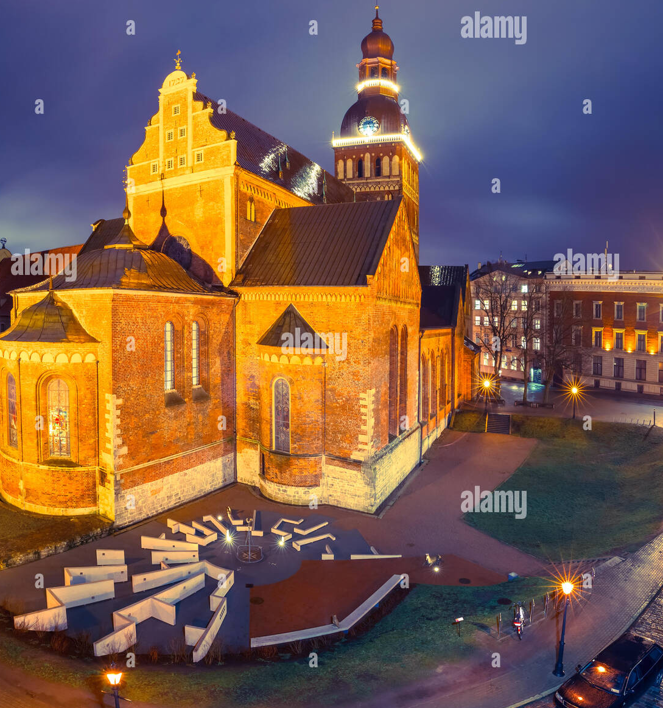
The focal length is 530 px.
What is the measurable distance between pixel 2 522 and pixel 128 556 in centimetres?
590

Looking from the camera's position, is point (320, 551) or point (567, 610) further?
point (320, 551)

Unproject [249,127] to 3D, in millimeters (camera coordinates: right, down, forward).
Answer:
(-4450, -12297, 29342)

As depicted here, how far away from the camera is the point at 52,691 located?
11266 millimetres

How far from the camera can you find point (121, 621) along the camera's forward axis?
13698 millimetres

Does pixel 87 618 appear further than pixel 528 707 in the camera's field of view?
Yes

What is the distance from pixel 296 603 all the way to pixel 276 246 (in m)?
16.5

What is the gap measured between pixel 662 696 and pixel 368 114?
40808 mm

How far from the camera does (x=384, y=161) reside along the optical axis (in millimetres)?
42726

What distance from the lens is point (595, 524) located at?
879 inches

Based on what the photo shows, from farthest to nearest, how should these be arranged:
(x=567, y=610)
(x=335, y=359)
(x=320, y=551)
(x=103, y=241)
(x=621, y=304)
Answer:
(x=621, y=304) → (x=103, y=241) → (x=335, y=359) → (x=320, y=551) → (x=567, y=610)

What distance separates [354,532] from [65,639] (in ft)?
35.6

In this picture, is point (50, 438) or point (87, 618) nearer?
point (87, 618)

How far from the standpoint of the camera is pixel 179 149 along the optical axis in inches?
1037

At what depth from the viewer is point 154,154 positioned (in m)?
27.3

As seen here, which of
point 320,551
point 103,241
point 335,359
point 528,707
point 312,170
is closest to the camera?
point 528,707

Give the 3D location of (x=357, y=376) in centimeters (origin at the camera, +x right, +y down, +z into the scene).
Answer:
(108, 95, 2276)

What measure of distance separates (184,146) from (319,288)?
10321mm

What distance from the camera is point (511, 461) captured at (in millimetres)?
31235

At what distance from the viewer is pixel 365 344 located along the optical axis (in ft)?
74.1

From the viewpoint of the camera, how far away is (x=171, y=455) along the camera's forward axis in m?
22.5

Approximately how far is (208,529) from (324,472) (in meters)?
5.67

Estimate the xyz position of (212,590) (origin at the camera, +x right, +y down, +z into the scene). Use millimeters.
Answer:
(-3809, 7545, 16672)
